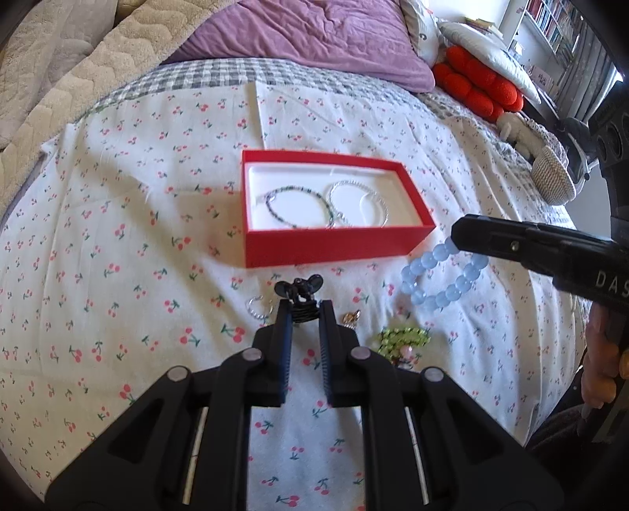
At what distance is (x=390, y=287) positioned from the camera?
8.81 inches

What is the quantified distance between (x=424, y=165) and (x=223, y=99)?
32.3 centimetres

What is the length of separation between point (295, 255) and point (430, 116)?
0.497 meters

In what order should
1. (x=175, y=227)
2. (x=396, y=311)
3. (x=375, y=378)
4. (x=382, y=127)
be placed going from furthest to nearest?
1. (x=382, y=127)
2. (x=396, y=311)
3. (x=175, y=227)
4. (x=375, y=378)

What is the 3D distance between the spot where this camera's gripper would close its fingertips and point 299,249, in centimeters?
7.2

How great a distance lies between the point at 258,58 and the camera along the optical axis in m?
0.395

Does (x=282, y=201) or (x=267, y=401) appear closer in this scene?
(x=267, y=401)

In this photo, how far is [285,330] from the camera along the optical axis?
9.4 cm

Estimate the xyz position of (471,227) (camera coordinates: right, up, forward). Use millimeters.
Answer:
(87, 11, 104)

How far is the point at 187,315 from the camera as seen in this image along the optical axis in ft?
0.549

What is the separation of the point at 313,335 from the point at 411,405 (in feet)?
0.419

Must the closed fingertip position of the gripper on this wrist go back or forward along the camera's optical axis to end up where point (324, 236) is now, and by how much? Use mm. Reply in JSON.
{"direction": "forward", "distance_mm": 54}

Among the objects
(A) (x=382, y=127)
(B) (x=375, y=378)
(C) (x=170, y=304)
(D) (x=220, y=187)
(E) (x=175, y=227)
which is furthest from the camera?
(A) (x=382, y=127)

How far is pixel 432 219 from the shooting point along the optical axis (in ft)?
0.701

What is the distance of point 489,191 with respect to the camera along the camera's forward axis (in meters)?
0.349

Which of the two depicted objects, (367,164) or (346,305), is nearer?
(346,305)

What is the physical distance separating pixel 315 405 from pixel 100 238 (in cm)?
24.7

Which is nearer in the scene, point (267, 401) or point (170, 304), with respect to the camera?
point (267, 401)

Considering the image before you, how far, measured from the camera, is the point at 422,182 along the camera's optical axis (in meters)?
0.322

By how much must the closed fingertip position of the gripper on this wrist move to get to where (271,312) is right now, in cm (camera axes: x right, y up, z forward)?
(-2.6, -1.7, 5.8)

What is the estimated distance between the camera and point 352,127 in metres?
0.348

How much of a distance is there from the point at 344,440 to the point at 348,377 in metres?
0.128

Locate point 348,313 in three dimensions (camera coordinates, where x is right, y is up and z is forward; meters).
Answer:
(0.038, -0.057, 0.201)

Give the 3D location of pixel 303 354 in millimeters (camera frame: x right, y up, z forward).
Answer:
(-1, -83, 176)

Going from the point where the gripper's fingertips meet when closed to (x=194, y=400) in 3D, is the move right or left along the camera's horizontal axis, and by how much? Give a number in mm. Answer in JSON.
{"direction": "left", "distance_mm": 36}

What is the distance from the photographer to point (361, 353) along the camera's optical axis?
0.077m

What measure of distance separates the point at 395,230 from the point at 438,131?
0.368 meters
